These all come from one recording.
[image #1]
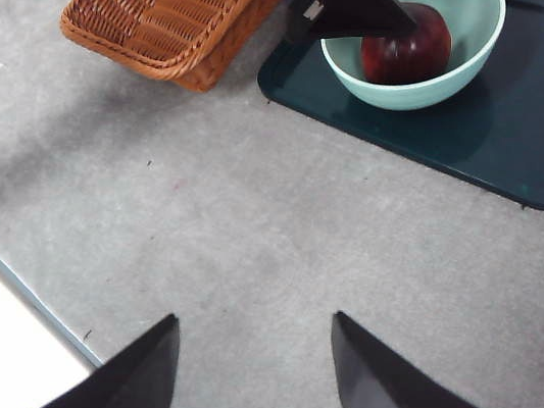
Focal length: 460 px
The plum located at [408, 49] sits 25.7 cm from the gripper's fingertips.
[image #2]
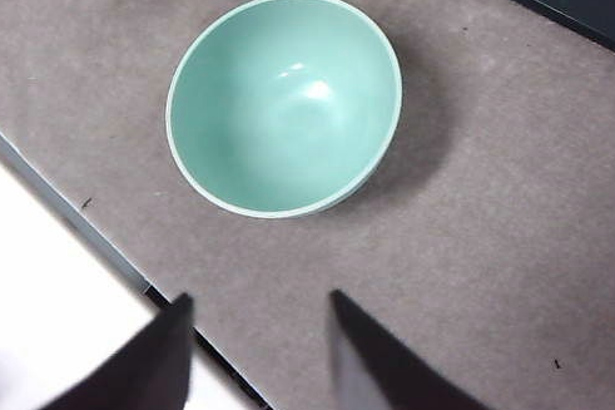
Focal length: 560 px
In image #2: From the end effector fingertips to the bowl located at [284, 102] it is 22.6 cm.
